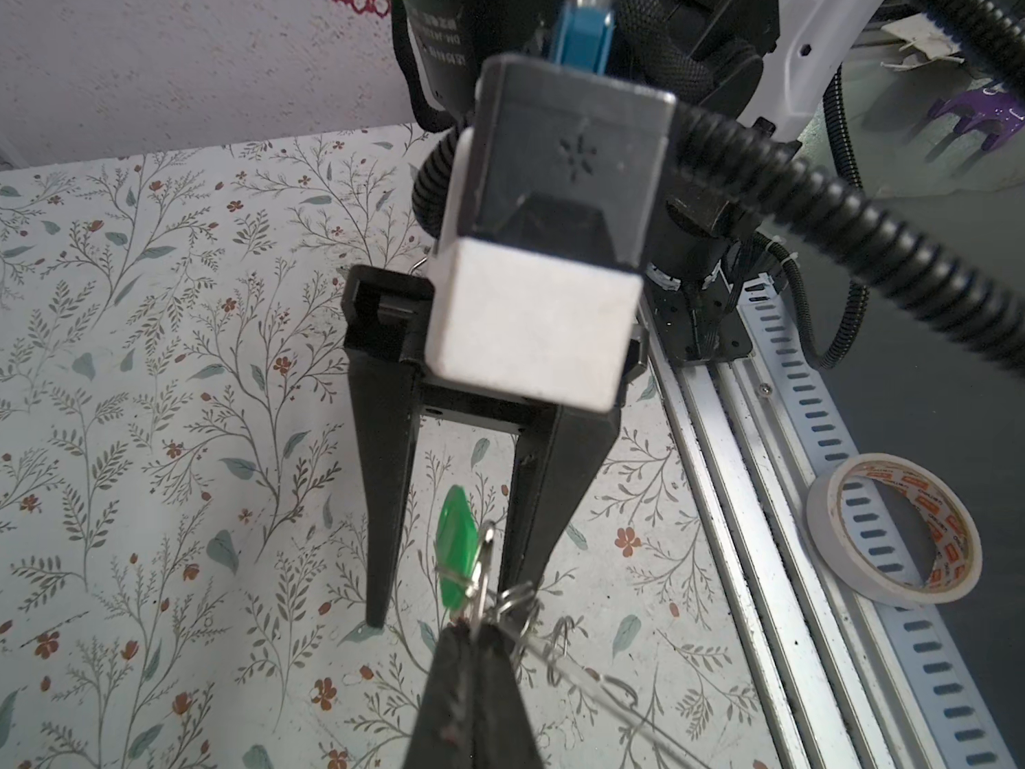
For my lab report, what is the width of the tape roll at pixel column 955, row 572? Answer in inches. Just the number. 3.7
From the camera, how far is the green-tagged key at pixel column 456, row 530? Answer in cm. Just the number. 11.1
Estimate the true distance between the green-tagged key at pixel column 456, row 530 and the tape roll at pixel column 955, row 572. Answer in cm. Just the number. 37.9
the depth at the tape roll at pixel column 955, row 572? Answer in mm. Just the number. 299
